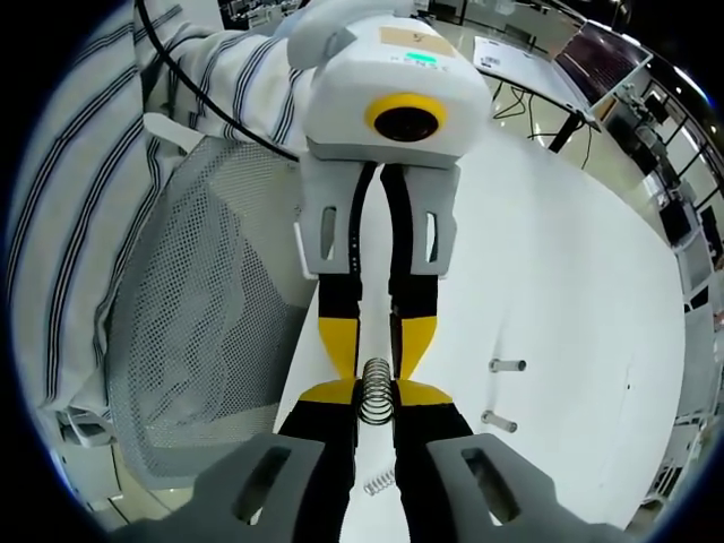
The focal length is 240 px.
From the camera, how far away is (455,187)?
0.396ft

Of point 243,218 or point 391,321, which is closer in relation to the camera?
point 391,321

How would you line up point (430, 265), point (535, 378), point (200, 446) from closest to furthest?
point (430, 265)
point (200, 446)
point (535, 378)

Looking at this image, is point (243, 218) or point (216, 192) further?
point (243, 218)

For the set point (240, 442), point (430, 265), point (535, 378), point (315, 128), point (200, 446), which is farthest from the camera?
point (535, 378)

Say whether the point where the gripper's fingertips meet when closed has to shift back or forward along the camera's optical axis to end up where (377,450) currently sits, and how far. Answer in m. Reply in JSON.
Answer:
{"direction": "forward", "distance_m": 0.085}

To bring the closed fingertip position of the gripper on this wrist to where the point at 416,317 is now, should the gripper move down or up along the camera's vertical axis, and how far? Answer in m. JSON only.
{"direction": "up", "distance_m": 0.040}

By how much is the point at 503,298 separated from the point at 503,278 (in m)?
0.026

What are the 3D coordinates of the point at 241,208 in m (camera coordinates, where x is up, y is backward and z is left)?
(0.072, -0.221, 0.139)

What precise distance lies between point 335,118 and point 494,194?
0.333 metres

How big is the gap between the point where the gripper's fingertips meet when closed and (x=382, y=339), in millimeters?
128

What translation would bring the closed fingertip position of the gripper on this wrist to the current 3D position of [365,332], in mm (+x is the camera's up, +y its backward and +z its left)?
(1, -130, 10)

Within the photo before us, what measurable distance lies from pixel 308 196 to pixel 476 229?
0.258 m

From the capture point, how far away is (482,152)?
35.6 cm

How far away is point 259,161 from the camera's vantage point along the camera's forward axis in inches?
8.65

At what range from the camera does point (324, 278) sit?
0.118m

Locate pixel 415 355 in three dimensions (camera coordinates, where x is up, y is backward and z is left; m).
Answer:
(-0.045, -0.127, -0.024)

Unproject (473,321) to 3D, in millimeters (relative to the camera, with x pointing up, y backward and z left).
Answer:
(-54, -260, -119)

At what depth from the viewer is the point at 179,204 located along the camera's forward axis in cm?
15.3

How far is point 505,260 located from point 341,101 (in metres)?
0.295

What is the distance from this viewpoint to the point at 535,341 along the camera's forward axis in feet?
0.820

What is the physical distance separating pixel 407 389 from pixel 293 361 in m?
0.182

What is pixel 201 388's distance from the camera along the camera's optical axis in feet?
0.587

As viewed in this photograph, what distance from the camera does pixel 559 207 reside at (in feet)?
1.062

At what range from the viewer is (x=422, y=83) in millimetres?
52

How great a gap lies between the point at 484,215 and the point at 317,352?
285 millimetres
